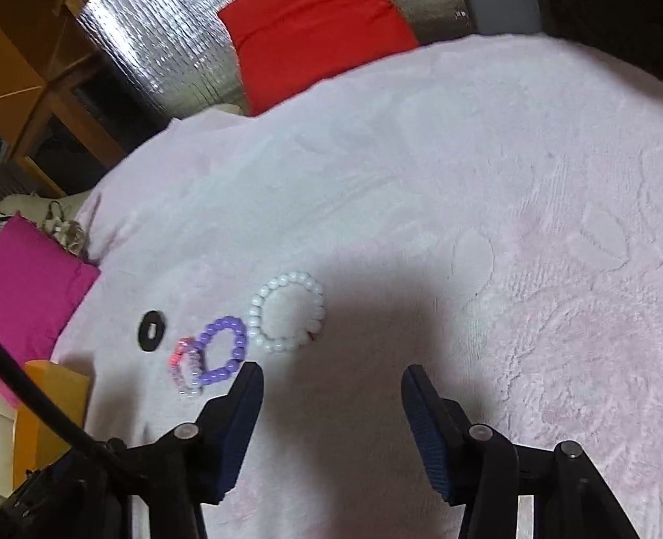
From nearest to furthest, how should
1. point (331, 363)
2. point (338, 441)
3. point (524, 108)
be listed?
point (338, 441)
point (331, 363)
point (524, 108)

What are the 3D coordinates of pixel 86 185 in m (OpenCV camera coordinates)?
(-0.834, -0.299, 0.847)

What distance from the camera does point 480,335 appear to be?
6.21 inches

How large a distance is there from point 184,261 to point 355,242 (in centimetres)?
21.0

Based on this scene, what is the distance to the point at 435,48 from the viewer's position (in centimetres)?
43.1

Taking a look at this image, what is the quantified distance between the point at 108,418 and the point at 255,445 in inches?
8.47

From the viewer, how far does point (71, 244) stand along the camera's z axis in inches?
21.82

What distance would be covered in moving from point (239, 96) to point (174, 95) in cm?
21.7

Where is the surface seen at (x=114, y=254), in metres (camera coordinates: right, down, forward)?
(-0.431, -0.035, 0.544)

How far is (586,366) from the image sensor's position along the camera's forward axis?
0.12m

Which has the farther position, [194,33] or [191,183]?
[194,33]

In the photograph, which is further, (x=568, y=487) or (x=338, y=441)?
(x=338, y=441)

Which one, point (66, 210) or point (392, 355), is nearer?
point (392, 355)

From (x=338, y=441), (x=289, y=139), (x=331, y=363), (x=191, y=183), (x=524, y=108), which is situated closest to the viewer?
(x=338, y=441)

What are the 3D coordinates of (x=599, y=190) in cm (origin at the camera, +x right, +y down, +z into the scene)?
(18.9, -5.9, 16.6)

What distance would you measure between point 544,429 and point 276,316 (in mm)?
184

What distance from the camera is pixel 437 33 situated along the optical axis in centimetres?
66.5

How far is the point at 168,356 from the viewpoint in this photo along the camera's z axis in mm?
266

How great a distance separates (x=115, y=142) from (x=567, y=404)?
43.80 inches

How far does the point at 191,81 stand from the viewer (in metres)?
0.81

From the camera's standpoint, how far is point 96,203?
0.58m

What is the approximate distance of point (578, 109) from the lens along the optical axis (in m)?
0.21

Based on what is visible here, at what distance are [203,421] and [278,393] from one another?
11.7 cm
